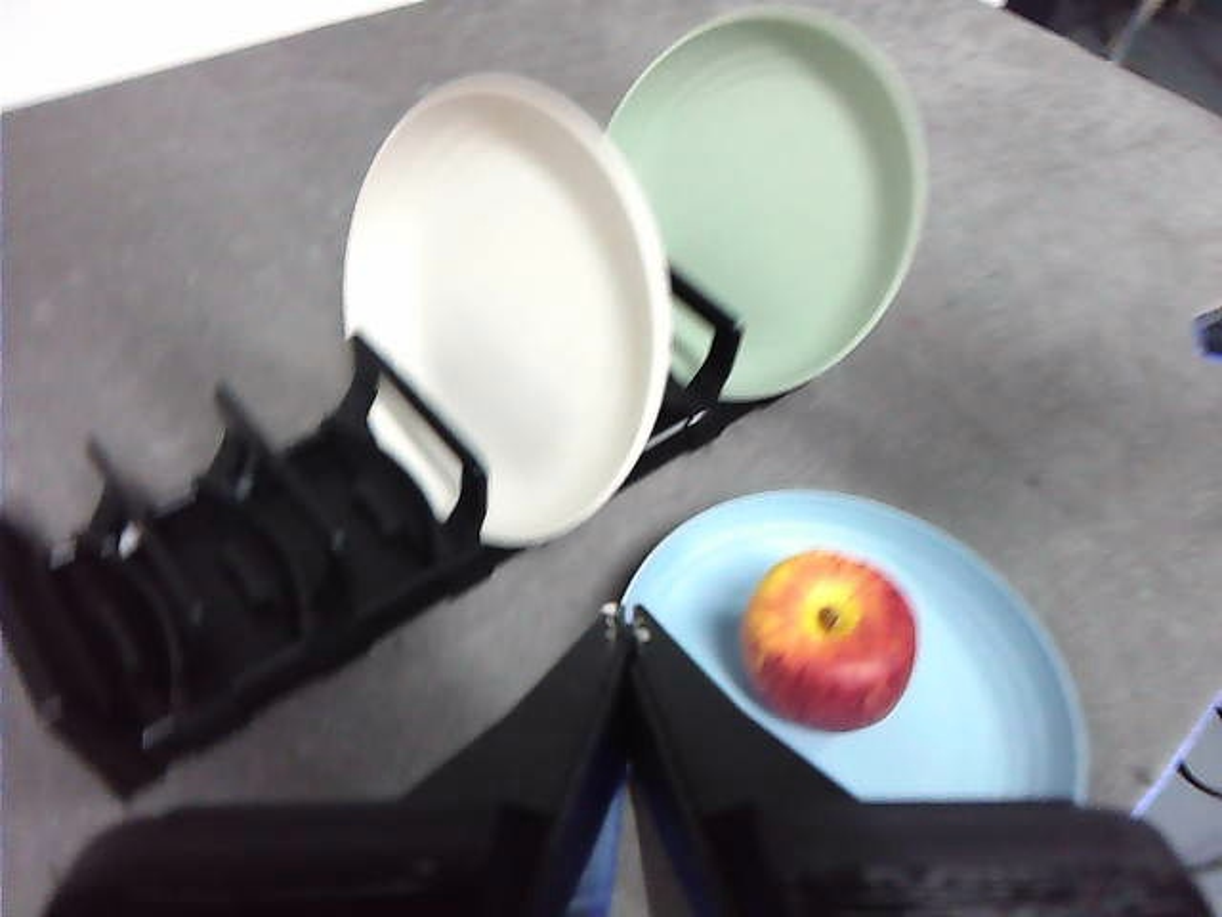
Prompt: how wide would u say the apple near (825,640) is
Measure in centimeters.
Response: 6.9

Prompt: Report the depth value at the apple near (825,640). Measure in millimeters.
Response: 345

